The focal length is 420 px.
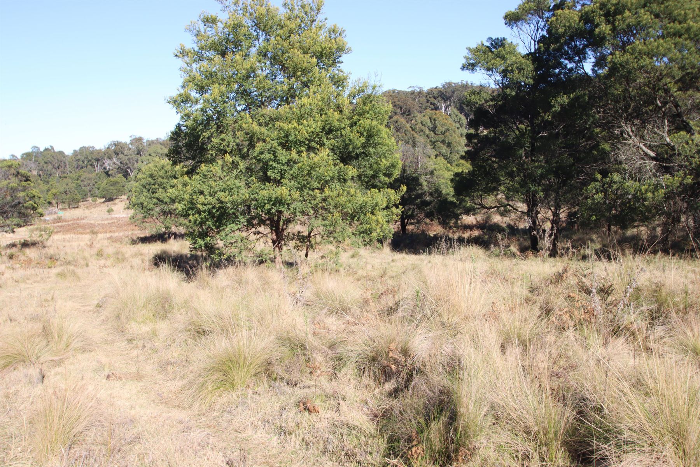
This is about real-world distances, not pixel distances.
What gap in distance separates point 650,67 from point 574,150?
165 inches

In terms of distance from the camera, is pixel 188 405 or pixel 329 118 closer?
pixel 188 405

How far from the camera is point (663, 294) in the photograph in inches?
202

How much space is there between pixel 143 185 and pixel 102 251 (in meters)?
12.1

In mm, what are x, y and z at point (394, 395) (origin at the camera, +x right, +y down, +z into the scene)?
(422, 1517, 3918)

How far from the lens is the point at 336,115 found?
395 inches

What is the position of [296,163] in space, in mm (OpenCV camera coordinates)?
(-1253, -1634, 9711)

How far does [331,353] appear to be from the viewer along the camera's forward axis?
15.4 ft

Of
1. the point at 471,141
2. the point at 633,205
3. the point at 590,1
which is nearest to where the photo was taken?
the point at 633,205

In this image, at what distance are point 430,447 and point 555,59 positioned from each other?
15.8 m

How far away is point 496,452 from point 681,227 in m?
12.9

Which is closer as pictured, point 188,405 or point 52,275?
point 188,405

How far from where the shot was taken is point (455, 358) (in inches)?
153

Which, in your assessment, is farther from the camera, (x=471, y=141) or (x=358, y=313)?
(x=471, y=141)

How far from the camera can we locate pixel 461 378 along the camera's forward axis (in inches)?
135

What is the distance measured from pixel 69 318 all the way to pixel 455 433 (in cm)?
661

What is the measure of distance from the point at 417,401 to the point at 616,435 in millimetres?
1409

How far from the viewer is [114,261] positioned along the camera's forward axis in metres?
16.1

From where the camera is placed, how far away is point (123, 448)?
3.39 meters

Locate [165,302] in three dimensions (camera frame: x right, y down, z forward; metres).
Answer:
(-3.34, 1.25, 7.54)

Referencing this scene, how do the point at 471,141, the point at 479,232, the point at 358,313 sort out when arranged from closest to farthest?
the point at 358,313 < the point at 471,141 < the point at 479,232

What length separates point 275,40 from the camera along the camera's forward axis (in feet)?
35.0

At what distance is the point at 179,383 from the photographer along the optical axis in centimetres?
464
